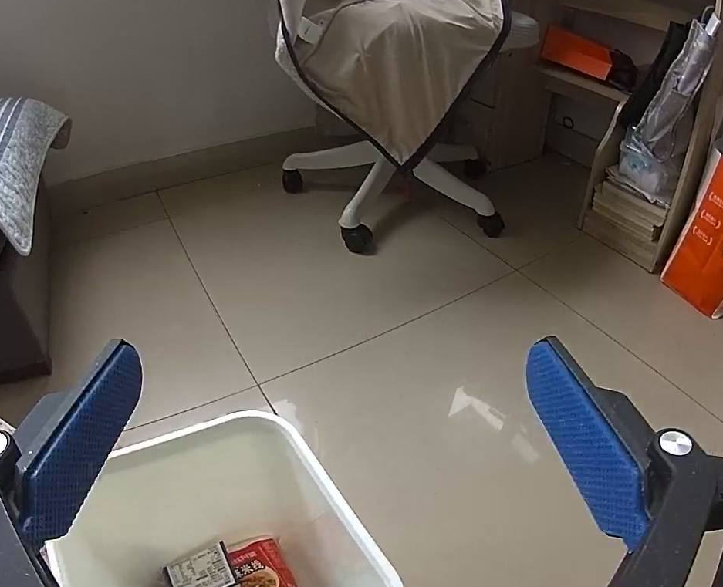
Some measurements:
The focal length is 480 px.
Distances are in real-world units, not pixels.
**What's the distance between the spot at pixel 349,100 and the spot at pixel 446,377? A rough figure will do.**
49 cm

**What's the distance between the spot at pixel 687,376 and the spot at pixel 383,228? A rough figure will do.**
75 cm

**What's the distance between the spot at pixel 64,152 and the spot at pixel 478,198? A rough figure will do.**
105 cm

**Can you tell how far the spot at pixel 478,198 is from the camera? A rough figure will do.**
107 cm

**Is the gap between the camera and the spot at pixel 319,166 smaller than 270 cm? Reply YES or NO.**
YES

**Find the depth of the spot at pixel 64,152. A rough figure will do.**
102 cm

